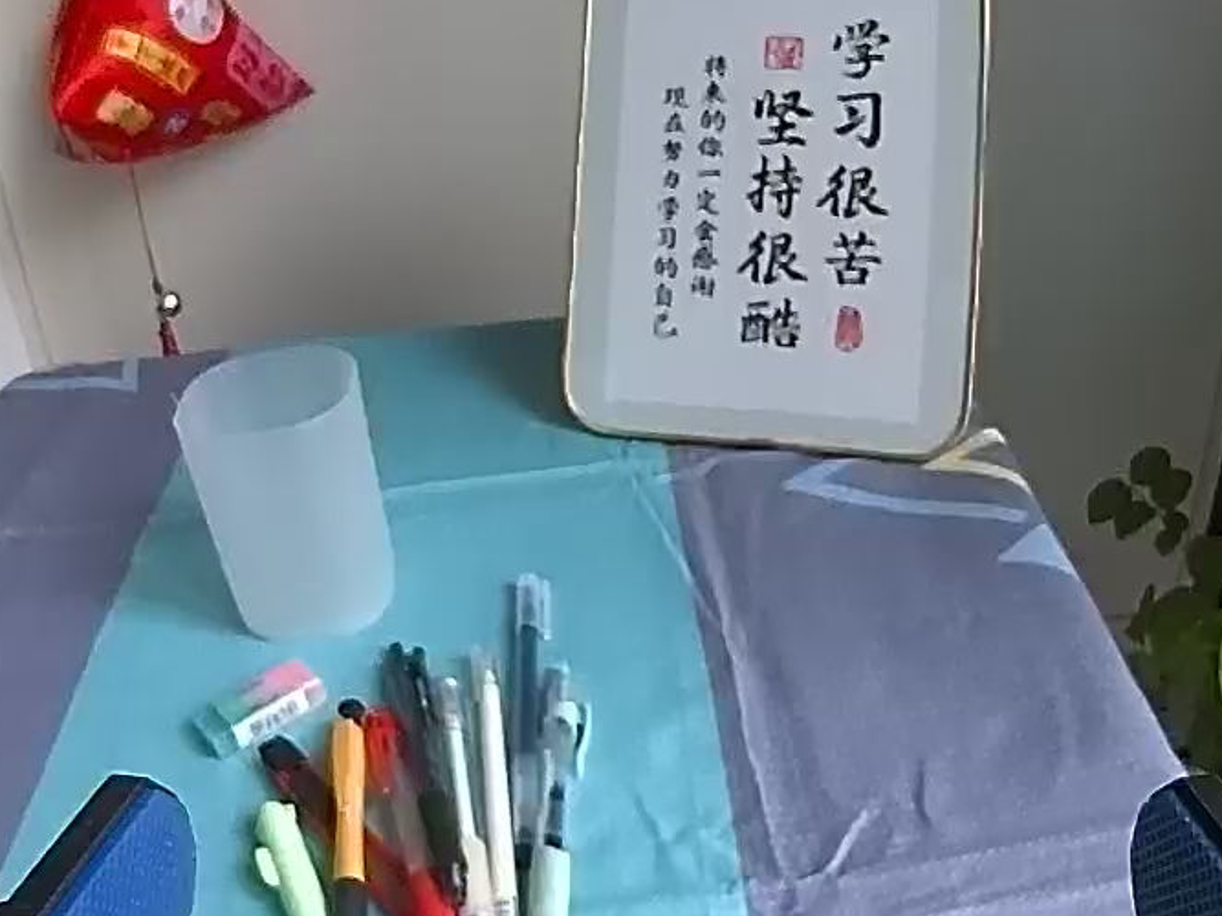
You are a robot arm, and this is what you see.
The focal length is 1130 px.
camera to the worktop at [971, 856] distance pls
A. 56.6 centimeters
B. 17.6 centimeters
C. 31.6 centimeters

C.

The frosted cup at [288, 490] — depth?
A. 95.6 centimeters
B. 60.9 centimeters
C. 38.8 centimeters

C.

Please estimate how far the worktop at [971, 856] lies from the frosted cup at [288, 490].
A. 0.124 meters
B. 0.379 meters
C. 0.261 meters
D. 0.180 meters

C.

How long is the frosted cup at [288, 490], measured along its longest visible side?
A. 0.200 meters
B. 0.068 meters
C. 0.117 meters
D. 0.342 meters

C.

